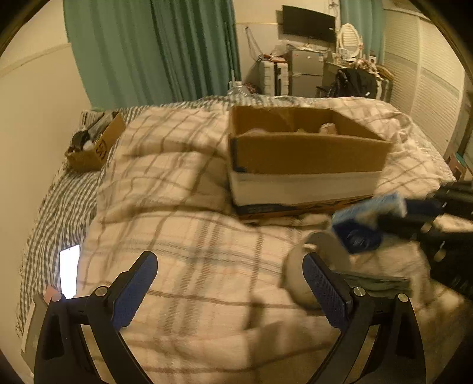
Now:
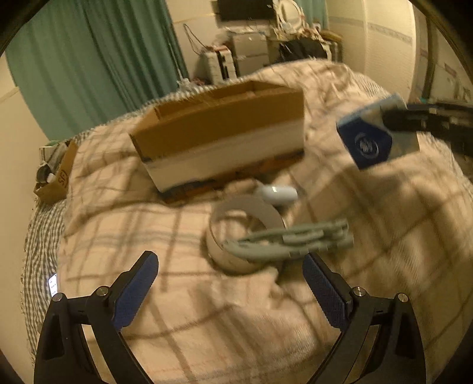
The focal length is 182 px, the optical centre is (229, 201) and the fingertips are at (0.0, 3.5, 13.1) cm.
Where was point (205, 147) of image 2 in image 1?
[301, 176]
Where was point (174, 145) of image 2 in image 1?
[277, 163]
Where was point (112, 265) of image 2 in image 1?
[183, 283]
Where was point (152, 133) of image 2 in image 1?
[255, 144]
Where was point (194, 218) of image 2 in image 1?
[275, 244]
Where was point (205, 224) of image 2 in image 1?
[284, 253]
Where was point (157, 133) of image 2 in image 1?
[259, 145]
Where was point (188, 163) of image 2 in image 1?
[281, 186]
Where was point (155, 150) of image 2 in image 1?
[253, 163]
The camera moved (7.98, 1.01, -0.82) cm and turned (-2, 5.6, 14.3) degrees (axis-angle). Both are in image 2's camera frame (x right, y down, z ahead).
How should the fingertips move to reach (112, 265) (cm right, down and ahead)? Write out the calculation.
Same point in image 1: (183, 283)
Lens distortion: too large to triangulate
Estimated depth ≈ 14.0 cm
Right of the camera ≈ -11.1 cm
Down from the camera ≈ 6.1 cm
Offset = (right, down, depth) - fingertips = (-11.1, 6.1, 14.0) - (0.0, 3.5, 13.1) = (-11.1, 2.6, 0.9) cm
Between the fingers? no
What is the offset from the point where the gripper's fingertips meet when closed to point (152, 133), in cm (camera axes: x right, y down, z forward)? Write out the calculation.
Same point in image 1: (255, 144)
Lens distortion: too large to triangulate
Estimated depth ≈ 17.5 cm
Right of the camera ≈ -8.3 cm
Down from the camera ≈ -7.3 cm
Offset = (right, down, depth) - fingertips = (-8.3, -7.3, 17.5) - (0.0, 3.5, 13.1) = (-8.3, -10.8, 4.4) cm
Between the fingers? no
